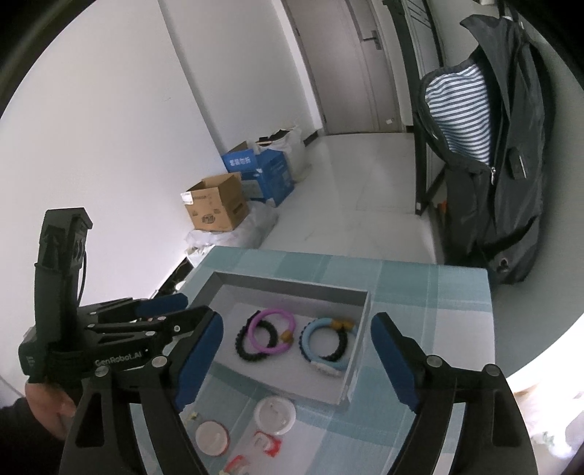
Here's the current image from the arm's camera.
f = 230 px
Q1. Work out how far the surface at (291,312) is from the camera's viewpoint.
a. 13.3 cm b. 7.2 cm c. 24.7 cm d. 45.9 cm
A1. c

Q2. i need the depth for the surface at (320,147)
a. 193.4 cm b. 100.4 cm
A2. a

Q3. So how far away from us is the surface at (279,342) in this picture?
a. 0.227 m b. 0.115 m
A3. a

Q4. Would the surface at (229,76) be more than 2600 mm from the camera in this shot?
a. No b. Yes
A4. a

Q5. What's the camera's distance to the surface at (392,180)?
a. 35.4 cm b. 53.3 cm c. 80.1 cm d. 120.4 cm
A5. d

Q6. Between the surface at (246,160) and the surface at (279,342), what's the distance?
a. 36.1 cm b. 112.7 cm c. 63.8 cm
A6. b

